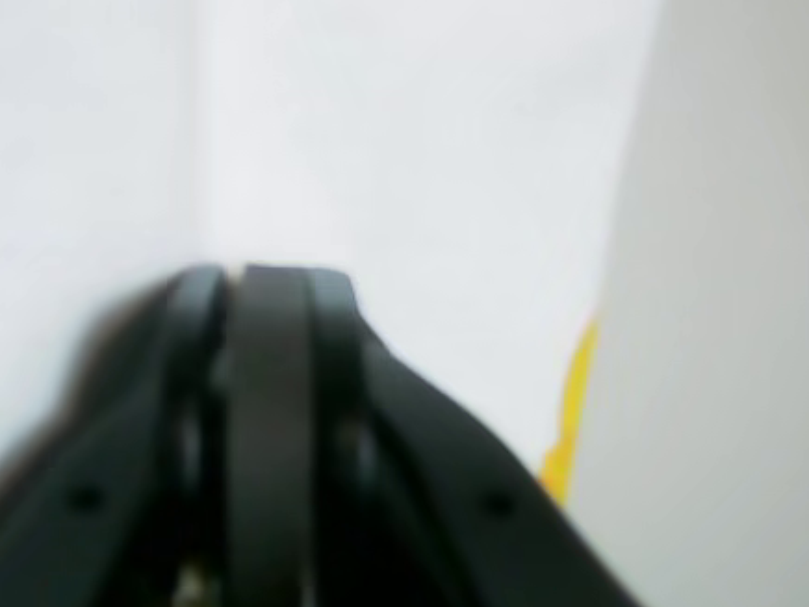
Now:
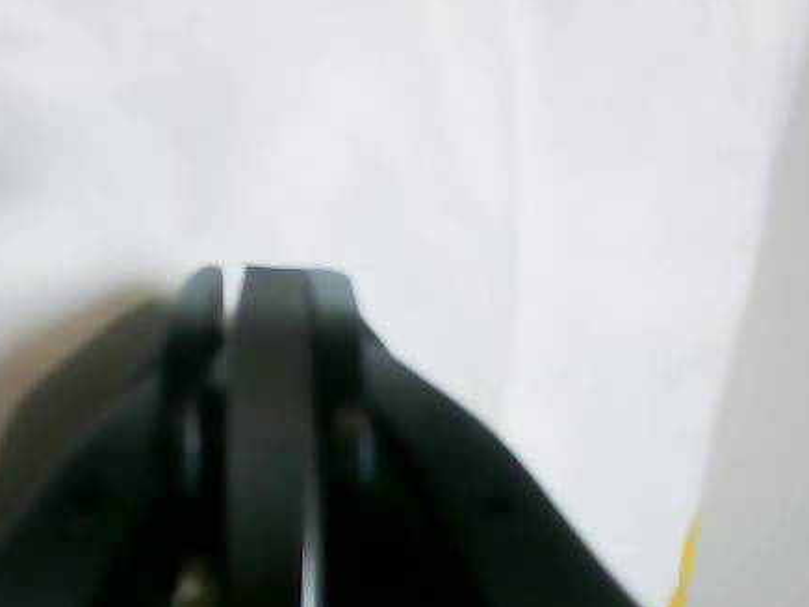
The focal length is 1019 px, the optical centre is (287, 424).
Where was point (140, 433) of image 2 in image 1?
on the gripper
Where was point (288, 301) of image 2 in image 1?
on the gripper
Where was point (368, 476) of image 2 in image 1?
on the gripper
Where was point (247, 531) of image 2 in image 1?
on the gripper
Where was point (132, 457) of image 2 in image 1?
on the gripper
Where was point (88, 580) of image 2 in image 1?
on the gripper
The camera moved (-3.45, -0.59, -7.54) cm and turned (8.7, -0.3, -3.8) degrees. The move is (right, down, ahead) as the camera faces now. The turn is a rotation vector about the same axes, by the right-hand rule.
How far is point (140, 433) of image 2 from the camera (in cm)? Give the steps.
Match in image 1: it moves with the camera, so can't triangulate
Estimated depth ≈ 9.1 cm
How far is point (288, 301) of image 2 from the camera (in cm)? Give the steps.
Match in image 1: it moves with the camera, so can't triangulate
Estimated depth ≈ 10.6 cm
